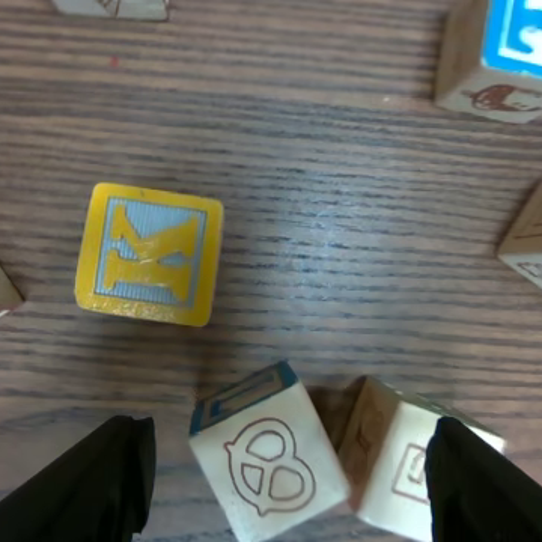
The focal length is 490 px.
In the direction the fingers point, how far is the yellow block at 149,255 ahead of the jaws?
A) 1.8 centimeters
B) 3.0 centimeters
B
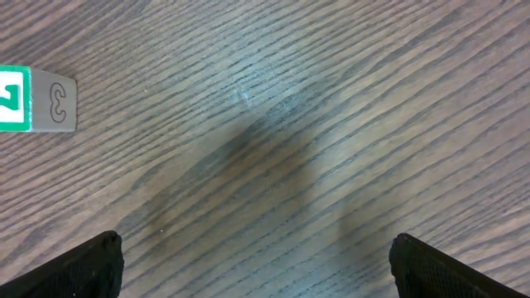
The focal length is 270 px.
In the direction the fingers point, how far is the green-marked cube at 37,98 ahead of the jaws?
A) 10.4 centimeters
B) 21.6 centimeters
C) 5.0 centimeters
C
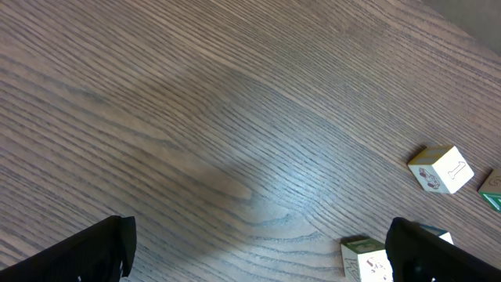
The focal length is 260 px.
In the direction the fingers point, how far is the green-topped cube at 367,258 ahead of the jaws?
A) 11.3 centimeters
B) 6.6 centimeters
B
